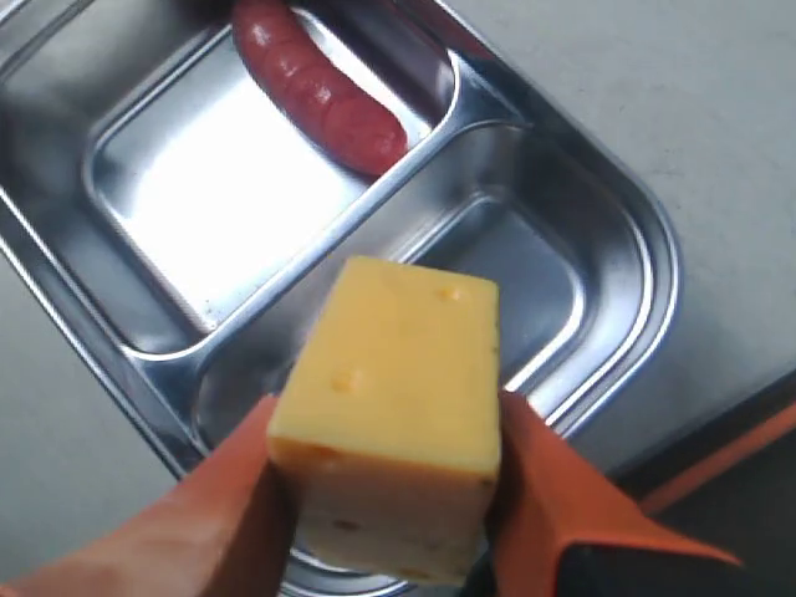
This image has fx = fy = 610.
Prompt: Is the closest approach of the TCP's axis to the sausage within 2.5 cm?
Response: No.

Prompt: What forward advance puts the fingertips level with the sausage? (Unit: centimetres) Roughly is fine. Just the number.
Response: 13

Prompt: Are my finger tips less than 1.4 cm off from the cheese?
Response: No.

